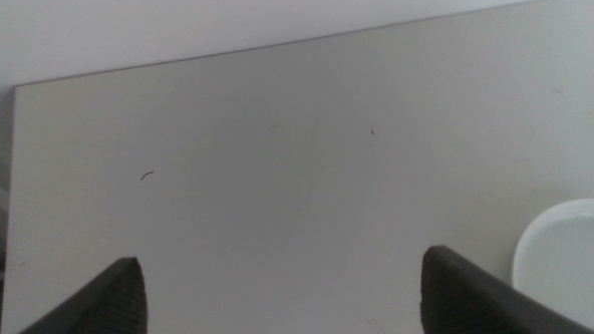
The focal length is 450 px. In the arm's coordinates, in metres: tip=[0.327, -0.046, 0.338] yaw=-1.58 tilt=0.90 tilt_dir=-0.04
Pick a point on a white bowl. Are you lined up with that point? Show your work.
White bowl: at (552, 269)
Spot straight below the gripper: below the picture
Error right in the picture ~ 0.262 m
Error up in the picture ~ 0.096 m
Picture right, in the arm's axes = (cos(yaw), sin(yaw)) = (cos(-1.58), sin(-1.58)) = (-0.009, -1.000)
Picture up, in the arm's axes = (-sin(yaw), cos(yaw)) = (1.000, -0.009)
Move = error right * picture right + error up * picture up = 0.262 * (-0.009, -1.000) + 0.096 * (1.000, -0.009) = (0.094, -0.263) m
New position = tip + move = (0.327, -0.046) + (0.094, -0.263) = (0.421, -0.309) m
Distance to move = sqrt(0.094**2 + (-0.263)**2) = 0.279 m
Lined up (within 0.02 m)? 0.279 >= 0.02, so no
